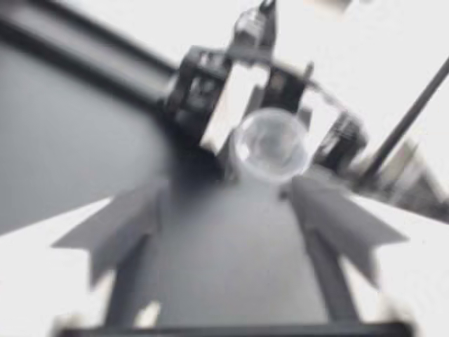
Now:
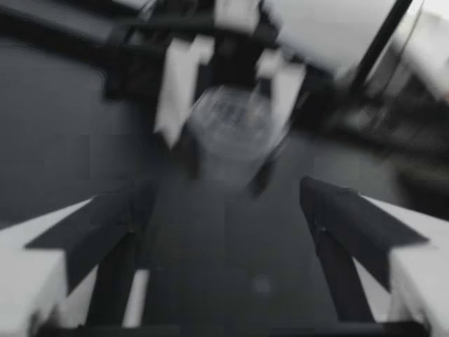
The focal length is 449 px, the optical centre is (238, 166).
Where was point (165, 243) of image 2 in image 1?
[190, 274]
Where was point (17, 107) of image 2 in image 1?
[75, 136]
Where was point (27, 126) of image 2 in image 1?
[81, 153]
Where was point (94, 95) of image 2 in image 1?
[140, 138]
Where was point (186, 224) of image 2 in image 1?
[209, 261]
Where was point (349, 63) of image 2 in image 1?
[367, 149]
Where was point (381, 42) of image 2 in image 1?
[399, 134]
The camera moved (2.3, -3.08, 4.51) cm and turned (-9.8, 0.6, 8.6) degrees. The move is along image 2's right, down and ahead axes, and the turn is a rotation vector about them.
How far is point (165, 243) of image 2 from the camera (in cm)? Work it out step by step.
Same point in image 1: (190, 274)
Lens distortion: small
With the camera's turn undone = (190, 274) rotated by (9.8, -0.6, -8.6) degrees = (197, 202)
Parallax in y = 202 − 243 = -41 px
Pixels from centre = 202 − 166 = 36 px
Depth = (focal length × move down − pixels from centre × move ahead) / parallax = (449 × (-3.08) − 36 × 4.51) / (-41) = (-1382.92 − 162.36) / (-41) = -1545.28 / (-41) = 37.7 cm
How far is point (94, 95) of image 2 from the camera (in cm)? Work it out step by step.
Same point in image 1: (140, 138)
Lens distortion: small
With the camera's turn undone = (140, 138) rotated by (9.8, -0.6, -8.6) degrees = (124, 75)
Parallax in x = 124 − 94 = 30 px
Pixels from centre = 124 − 238 = -114 px
Depth = (focal length × move right − pixels from centre × move ahead) / parallax = (449 × 2.3 − (-114) × 4.51) / 30 = (1032.7 − (-514.14)) / 30 = 1546.84 / 30 = 51.6 cm
